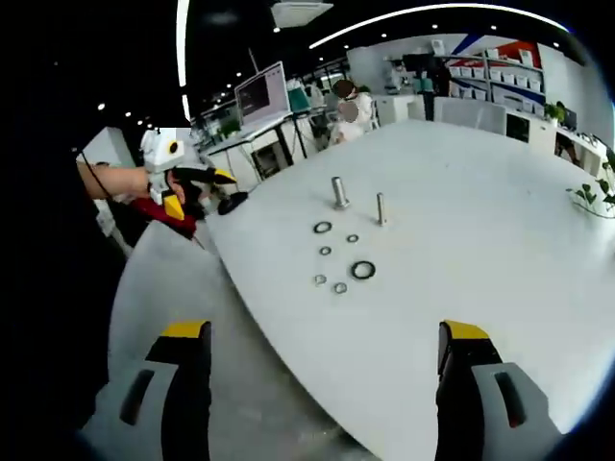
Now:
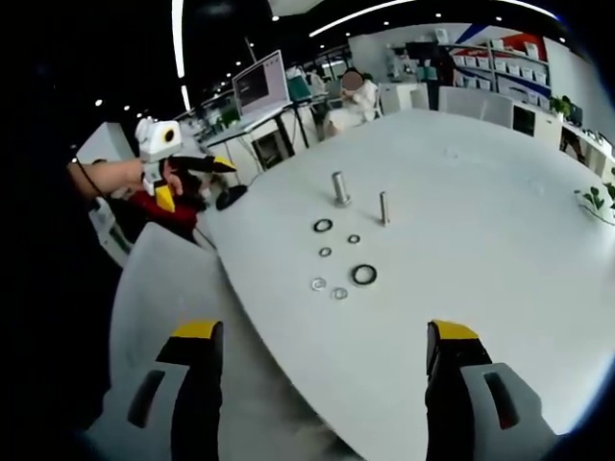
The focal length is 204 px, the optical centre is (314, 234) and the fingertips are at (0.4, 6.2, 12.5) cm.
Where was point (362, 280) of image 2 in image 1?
[361, 275]
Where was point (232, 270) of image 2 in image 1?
[233, 271]
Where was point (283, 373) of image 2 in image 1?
[289, 370]
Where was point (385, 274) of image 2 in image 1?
[383, 270]
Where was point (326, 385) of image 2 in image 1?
[331, 379]
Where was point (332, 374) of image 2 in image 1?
[336, 367]
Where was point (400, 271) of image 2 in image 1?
[398, 269]
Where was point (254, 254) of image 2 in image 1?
[255, 256]
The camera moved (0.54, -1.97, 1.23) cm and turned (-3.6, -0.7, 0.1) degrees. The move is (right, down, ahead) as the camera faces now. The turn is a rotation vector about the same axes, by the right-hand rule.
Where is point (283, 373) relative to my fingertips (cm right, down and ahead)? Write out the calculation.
In image 1: (289, 370)
Lens distortion: too large to triangulate
Depth ≈ 18.9 cm
Right of the camera ≈ -3.5 cm
Down from the camera ≈ 15.6 cm
From the fingertips = (right, down, depth) - fingertips = (-3.5, 15.6, 18.9) - (0.4, 6.2, 12.5) = (-3.9, 9.4, 6.4) cm
Between the fingers? no
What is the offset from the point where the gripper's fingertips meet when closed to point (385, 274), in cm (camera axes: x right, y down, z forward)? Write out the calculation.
In image 1: (383, 270)
Lens distortion: small
Corrected for the turn = (383, 270) rotated by (3.6, 0.7, -0.1) degrees = (385, 257)
Parallax in y = 257 - 274 = -17 px
Pixels from centre = 257 - 234 = 23 px
Depth = (focal length · move down - pixels from centre · move ahead) / parallax = (204 · (-1.97) - 23 · 1.23) / (-17) = (-401.88 - 28.29) / (-17) = -430.17 / (-17) = 25.3 cm
Right of the camera ≈ 9.3 cm
Down from the camera ≈ 5.2 cm
From the fingertips = (right, down, depth) - fingertips = (9.3, 5.2, 25.3) - (0.4, 6.2, 12.5) = (8.9, -1.0, 12.8) cm
Between the fingers? no
